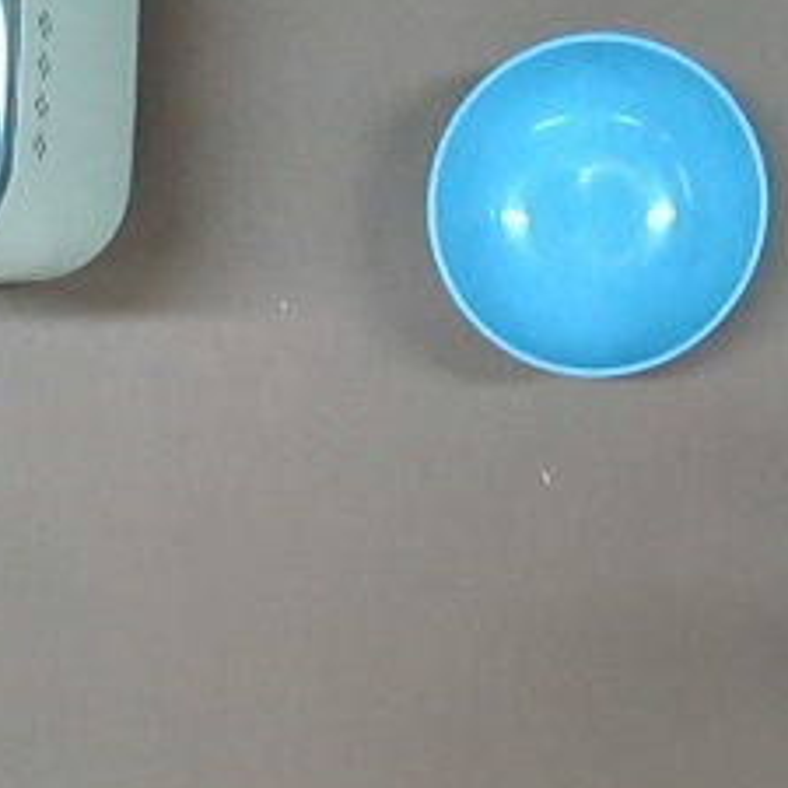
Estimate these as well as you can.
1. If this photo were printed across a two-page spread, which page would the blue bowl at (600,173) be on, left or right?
right
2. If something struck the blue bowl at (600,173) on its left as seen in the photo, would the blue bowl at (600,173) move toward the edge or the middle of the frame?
the edge
